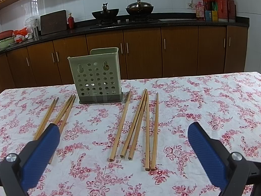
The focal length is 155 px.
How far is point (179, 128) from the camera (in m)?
0.308
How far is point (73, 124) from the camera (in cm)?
35.5
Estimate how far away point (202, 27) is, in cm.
141.1
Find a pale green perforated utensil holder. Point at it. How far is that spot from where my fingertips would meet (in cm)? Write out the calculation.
Where the fingertips would meet: at (125, 124), depth: about 12.9 cm
Pale green perforated utensil holder: at (98, 76), depth: about 40.5 cm
Ahead = object depth - fingertip depth = 40.5 - 12.9 = 27.6 cm
Right of the fingertips: about -7.1 cm
Down from the fingertips: about -5.0 cm
Total distance = sqrt(ahead^2 + right^2 + down^2) = sqrt(27.6^2 + (-7.1)^2 + (-5.0)^2) = 28.9 cm
